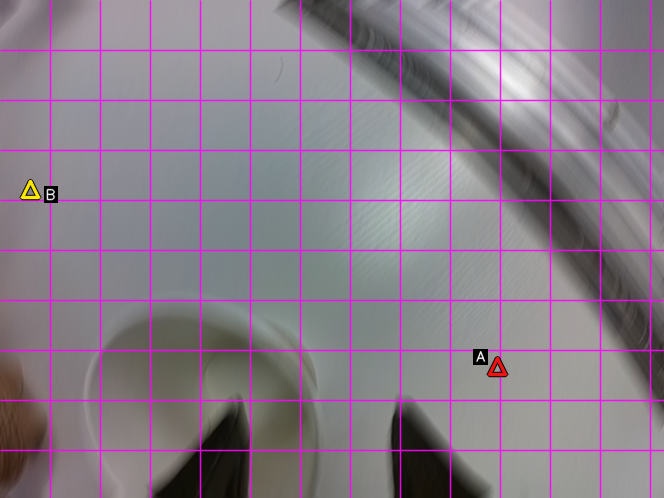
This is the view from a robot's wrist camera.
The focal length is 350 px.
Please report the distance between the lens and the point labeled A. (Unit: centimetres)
17.4 centimetres.
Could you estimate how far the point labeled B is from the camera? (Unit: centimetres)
I'd say 22.3 centimetres.
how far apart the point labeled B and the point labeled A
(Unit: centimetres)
Looks like 36.4 centimetres.
